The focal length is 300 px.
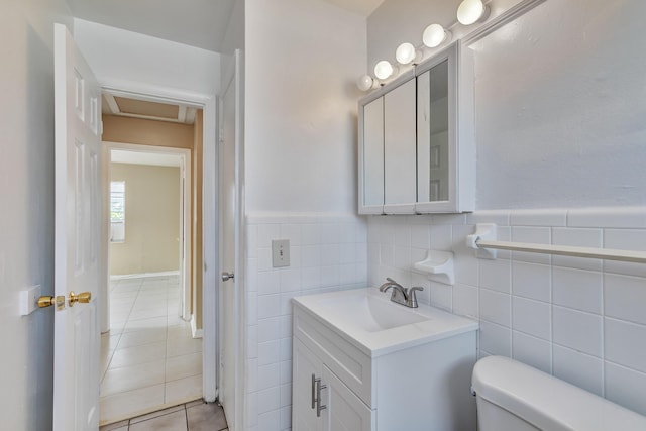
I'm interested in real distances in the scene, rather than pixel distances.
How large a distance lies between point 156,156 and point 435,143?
5.29 metres

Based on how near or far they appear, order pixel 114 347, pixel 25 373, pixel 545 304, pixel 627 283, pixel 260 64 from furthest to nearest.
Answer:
pixel 114 347
pixel 260 64
pixel 25 373
pixel 545 304
pixel 627 283

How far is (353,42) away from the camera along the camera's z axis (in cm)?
168

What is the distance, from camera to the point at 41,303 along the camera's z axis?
1.04 metres

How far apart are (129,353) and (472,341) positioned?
2.79 m

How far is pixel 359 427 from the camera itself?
0.92 metres

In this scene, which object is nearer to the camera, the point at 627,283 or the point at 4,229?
the point at 627,283

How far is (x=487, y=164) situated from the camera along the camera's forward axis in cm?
106

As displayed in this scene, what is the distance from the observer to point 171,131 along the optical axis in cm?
338

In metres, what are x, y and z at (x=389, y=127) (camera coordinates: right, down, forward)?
(0.31, -0.42, 1.43)

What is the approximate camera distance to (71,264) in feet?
3.71

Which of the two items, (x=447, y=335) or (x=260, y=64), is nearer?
(x=447, y=335)

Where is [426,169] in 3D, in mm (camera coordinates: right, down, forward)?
(426, -191, 1235)

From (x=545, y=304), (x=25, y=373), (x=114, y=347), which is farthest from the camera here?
(x=114, y=347)

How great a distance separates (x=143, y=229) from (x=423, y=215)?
19.6 feet

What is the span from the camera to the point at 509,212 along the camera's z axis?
3.21ft

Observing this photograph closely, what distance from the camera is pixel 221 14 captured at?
66.3 inches

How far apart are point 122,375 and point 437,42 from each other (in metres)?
2.91

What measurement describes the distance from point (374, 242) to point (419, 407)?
824 millimetres

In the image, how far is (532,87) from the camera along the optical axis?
0.92 metres

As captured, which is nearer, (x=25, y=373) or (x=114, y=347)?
(x=25, y=373)

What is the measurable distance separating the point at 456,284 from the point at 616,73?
0.77 metres

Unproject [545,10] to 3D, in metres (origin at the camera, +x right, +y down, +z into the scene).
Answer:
(0.66, -0.60, 0.89)
